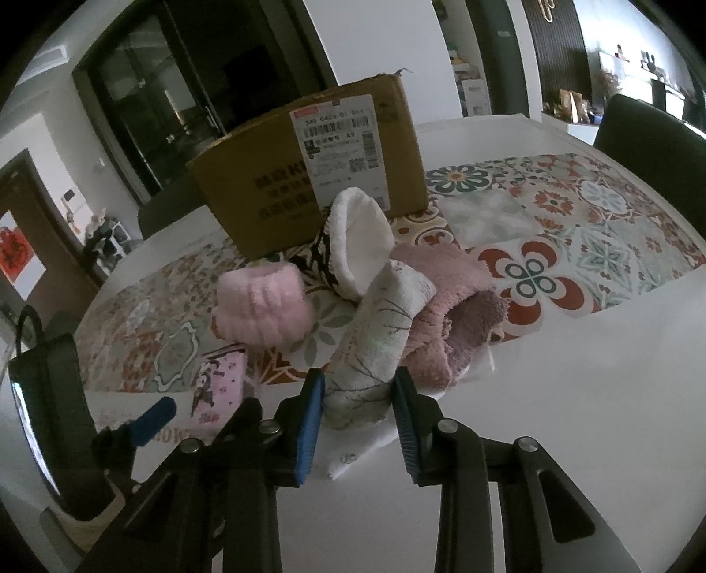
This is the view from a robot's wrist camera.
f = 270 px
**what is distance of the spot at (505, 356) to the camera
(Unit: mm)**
155 millimeters.

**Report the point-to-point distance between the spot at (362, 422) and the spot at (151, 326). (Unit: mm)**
383 millimeters.

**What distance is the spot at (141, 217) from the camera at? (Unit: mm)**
710 millimeters.

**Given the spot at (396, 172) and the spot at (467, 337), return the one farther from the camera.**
The spot at (396, 172).

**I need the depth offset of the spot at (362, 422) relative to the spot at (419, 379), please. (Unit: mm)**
-30 millimeters.

